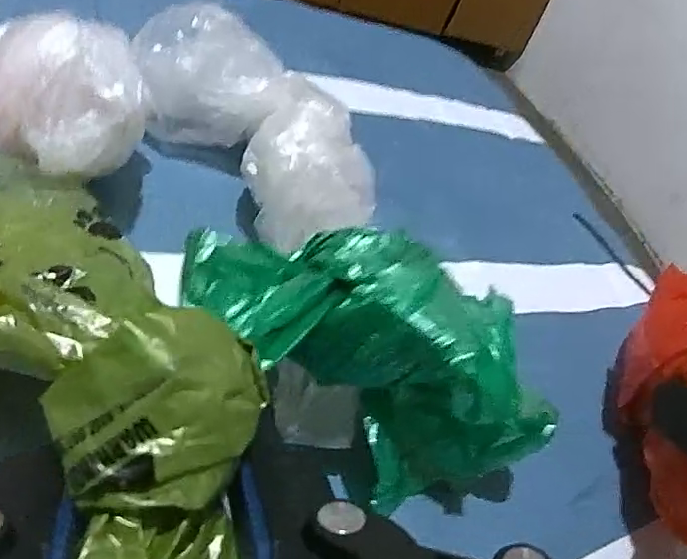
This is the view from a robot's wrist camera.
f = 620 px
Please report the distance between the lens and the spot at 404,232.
about 25.8 centimetres
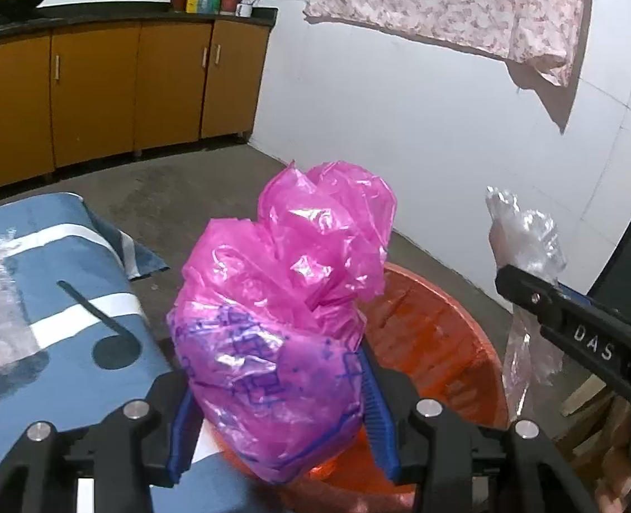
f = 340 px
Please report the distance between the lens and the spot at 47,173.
about 116.1 centimetres
